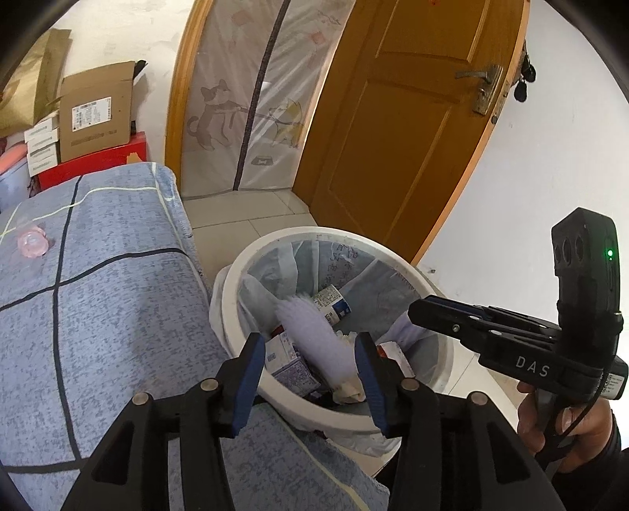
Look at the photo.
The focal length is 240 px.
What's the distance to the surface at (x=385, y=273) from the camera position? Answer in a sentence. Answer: The camera is separated from the surface at (x=385, y=273) by 0.318 m.
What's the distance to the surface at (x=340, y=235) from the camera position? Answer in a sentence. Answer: The camera is separated from the surface at (x=340, y=235) by 0.314 m.
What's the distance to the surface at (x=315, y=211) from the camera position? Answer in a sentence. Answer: The camera is separated from the surface at (x=315, y=211) by 1.341 m.
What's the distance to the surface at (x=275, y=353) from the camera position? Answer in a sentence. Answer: The camera is separated from the surface at (x=275, y=353) by 0.237 m.
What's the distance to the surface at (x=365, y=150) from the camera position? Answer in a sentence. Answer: The camera is separated from the surface at (x=365, y=150) by 0.898 m.
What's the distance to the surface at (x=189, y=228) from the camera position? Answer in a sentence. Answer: The camera is separated from the surface at (x=189, y=228) by 0.294 m.
